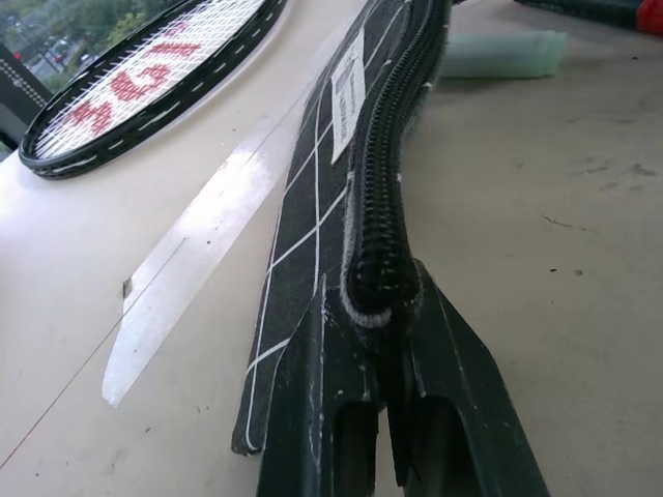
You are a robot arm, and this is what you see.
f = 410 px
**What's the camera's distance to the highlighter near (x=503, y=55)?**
About 0.209 m

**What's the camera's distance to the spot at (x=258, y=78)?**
About 0.335 m

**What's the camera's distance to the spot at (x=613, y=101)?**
About 0.178 m

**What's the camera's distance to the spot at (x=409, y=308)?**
About 0.064 m

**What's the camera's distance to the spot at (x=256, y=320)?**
About 0.178 m

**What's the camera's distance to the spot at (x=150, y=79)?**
About 0.397 m

